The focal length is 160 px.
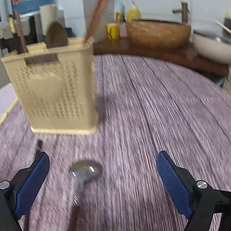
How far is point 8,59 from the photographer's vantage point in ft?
0.581

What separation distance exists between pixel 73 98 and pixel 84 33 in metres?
0.770

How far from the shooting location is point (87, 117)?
0.827 ft

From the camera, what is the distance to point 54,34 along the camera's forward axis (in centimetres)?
19.3

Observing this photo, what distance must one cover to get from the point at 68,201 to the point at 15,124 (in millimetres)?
221

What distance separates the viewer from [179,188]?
0.251 ft

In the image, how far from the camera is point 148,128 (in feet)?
0.922

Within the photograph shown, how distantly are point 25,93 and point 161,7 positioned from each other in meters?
1.077

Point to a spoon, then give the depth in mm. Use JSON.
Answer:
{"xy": [86, 170], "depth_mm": 206}

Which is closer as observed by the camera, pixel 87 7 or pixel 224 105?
pixel 224 105

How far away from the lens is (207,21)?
2.547ft

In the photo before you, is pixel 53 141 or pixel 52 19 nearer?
pixel 53 141

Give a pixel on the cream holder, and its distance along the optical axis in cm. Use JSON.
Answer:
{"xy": [54, 92], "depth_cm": 21.6}

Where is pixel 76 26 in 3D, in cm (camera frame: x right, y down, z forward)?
(-23.2, -54.6, 81.3)

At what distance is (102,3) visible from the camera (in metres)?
0.202

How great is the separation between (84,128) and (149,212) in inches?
6.87

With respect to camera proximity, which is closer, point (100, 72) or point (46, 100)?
point (46, 100)

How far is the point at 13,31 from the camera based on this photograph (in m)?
0.203

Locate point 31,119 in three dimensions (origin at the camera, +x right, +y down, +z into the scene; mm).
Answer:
(-152, 7, 256)
